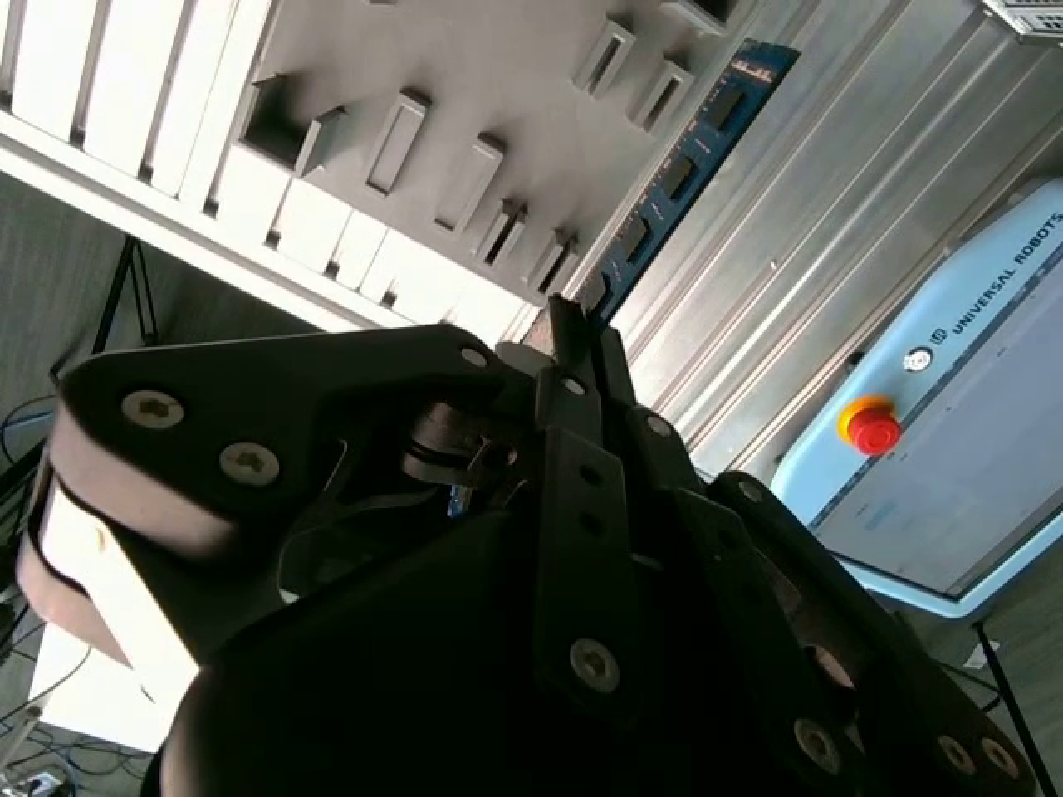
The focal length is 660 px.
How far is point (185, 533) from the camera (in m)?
0.070
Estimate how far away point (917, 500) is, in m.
0.463
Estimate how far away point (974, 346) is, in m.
0.398
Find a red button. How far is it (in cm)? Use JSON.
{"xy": [872, 427], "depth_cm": 40.2}
